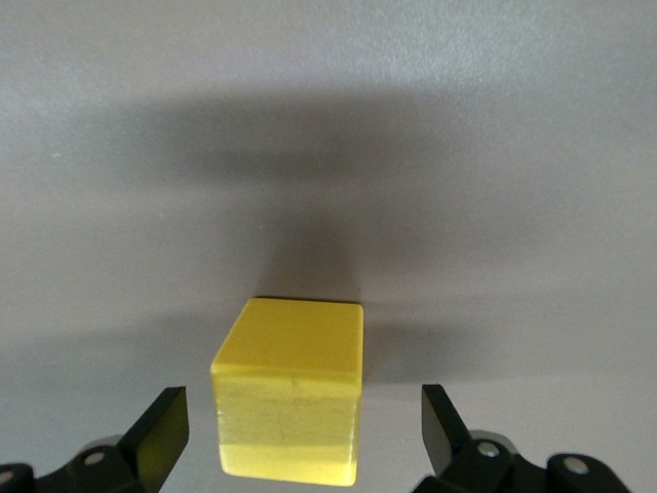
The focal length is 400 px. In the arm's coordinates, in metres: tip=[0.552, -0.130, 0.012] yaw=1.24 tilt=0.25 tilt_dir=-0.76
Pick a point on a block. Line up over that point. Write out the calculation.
Block: pixel (292, 405)
Spot straight below the gripper: (304, 392)
Offset right in the image ≈ 0.000 m
Offset up in the image ≈ 0.017 m, ignoring height (the point only appears below the landing spot because of the viewpoint)
Image right, in the arm's axes = (cos(yaw), sin(yaw)) = (cos(1.24), sin(1.24)) = (0.325, 0.946)
Image up, in the arm's axes = (-sin(yaw), cos(yaw)) = (-0.946, 0.325)
Move = offset right × image right + offset up × image up = 0.000 × (0.325, 0.946) + 0.017 × (-0.946, 0.325) = (-0.016, 0.006) m
New position = tip + move = (0.552, -0.130) + (-0.016, 0.006) = (0.536, -0.124) m
Distance to move = √((-0.016)² + 0.006²) = 0.017 m
Lined up already (within 0.02 m)? 0.017 < 0.02, so yes
